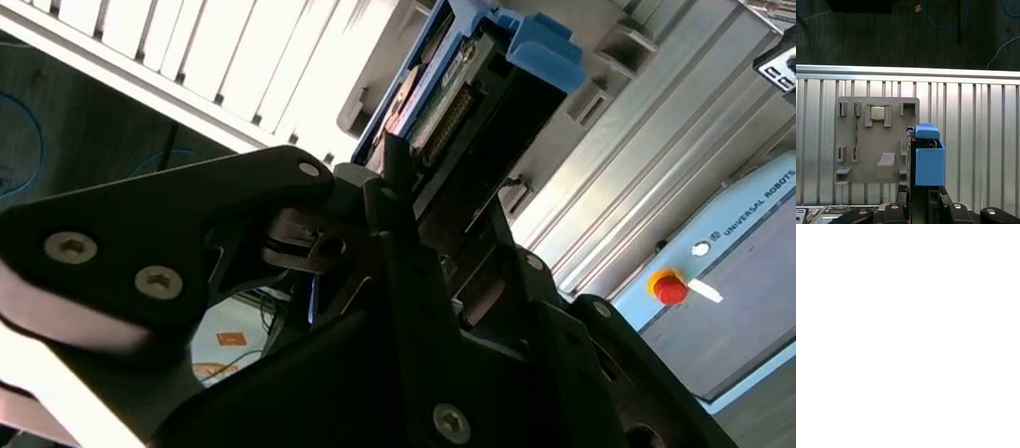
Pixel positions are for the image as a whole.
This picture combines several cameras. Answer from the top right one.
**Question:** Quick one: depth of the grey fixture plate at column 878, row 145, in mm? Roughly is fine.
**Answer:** approximately 463mm

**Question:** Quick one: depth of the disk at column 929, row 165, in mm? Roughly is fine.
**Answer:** approximately 123mm

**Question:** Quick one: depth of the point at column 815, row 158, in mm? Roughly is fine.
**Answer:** approximately 462mm

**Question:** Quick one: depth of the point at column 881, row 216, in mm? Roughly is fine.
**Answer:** approximately 105mm

